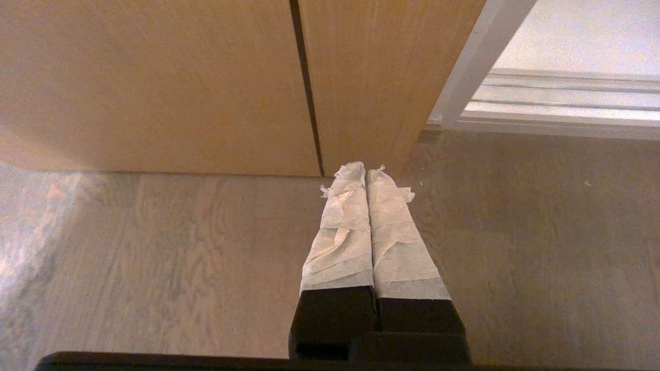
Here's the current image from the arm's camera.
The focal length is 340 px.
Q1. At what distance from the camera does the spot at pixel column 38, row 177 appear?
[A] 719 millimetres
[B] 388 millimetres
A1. [A] 719 millimetres

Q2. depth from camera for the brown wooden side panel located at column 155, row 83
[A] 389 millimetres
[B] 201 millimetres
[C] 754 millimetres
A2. [A] 389 millimetres

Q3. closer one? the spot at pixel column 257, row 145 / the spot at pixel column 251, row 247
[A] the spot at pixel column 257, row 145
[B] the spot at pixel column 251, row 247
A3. [A] the spot at pixel column 257, row 145

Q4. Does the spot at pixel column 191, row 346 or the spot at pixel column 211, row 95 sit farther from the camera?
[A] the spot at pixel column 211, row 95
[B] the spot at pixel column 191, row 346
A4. [B] the spot at pixel column 191, row 346

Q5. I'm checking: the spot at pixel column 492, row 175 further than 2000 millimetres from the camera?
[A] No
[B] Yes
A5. [A] No

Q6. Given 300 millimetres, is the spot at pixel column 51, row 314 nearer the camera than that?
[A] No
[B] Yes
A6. [A] No

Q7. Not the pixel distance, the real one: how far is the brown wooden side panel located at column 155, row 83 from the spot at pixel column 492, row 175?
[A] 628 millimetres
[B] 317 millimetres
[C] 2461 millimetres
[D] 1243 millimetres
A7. [A] 628 millimetres

